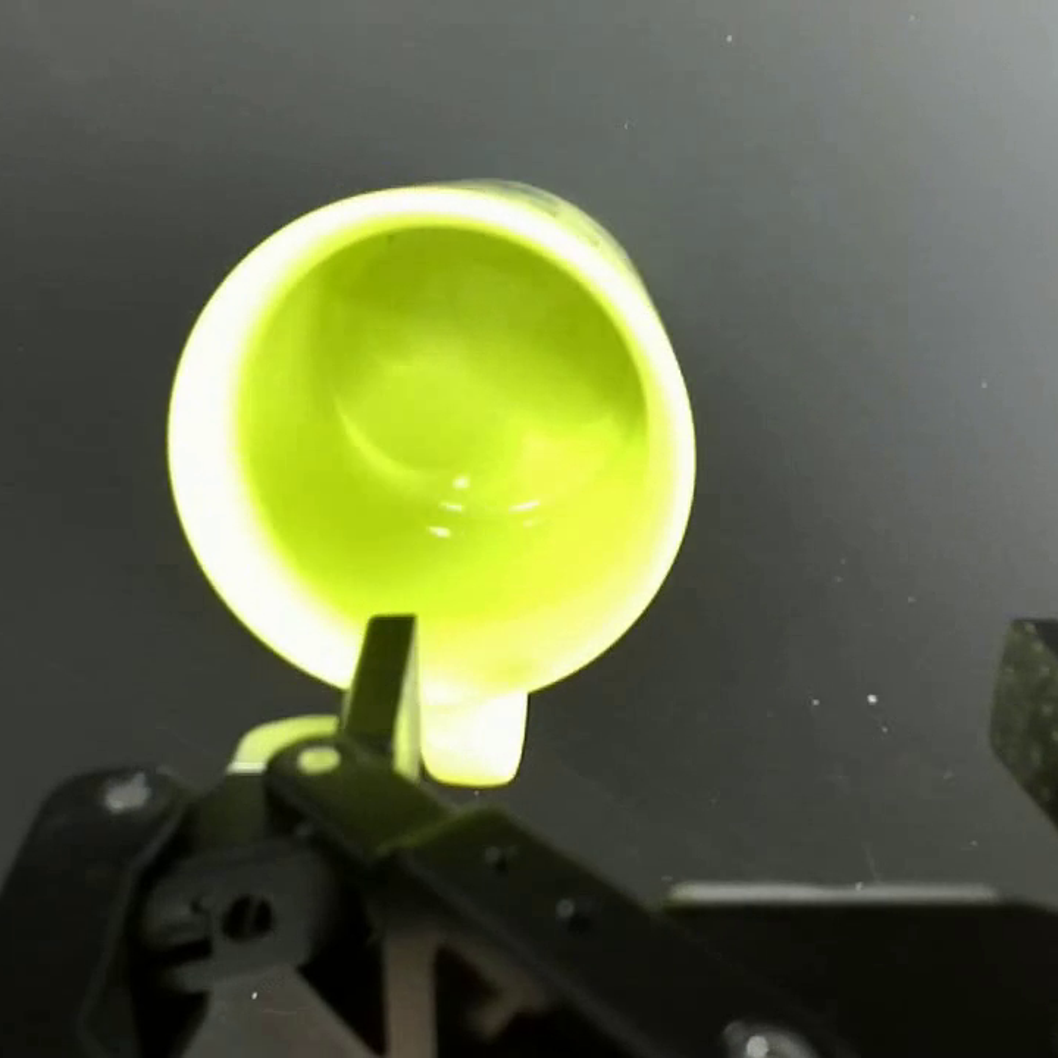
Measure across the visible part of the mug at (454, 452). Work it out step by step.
Real span ~ 8.6 cm
Opposite edges: (230, 277), (647, 603)
Span in the image = sqrt((647 - 230)**2 + (603 - 277)**2) = 529 px
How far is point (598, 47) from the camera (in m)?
0.239
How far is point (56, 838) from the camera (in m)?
0.100
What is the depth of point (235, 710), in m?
0.303
